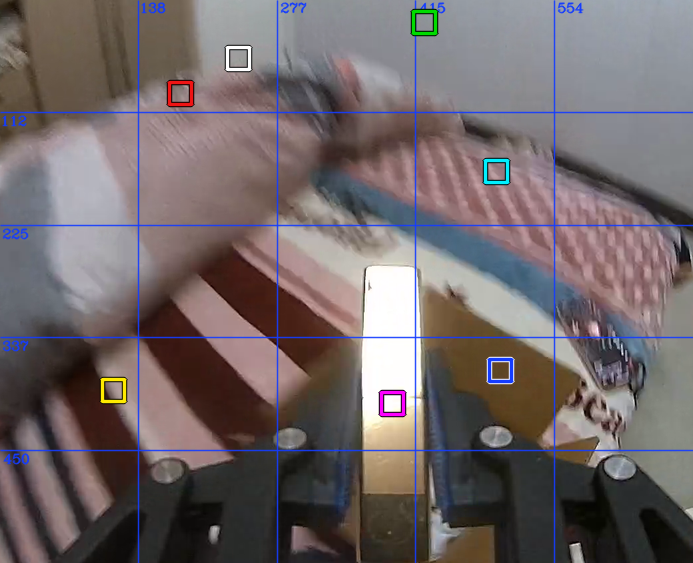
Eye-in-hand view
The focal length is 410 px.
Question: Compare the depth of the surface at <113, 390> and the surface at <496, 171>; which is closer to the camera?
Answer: The surface at <113, 390>.

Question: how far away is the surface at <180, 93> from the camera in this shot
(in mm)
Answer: 797 mm.

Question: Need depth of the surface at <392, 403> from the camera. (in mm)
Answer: 104 mm.

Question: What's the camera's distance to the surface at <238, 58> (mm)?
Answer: 2527 mm.

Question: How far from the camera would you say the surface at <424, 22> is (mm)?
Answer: 1949 mm.

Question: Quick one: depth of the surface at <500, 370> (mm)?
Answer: 306 mm.

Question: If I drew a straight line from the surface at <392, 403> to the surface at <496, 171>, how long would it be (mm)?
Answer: 822 mm.

